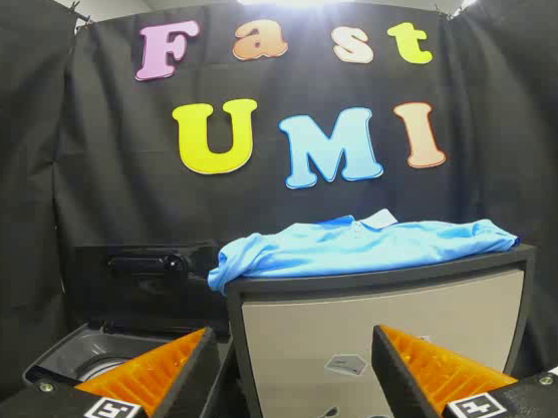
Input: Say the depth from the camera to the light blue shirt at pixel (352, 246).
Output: Around 42.1 cm.
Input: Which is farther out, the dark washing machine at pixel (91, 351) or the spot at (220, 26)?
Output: Farther: the spot at (220, 26)
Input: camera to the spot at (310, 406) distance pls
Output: 38.2 cm or so.
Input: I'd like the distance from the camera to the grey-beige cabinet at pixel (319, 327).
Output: Looks like 36.4 cm.
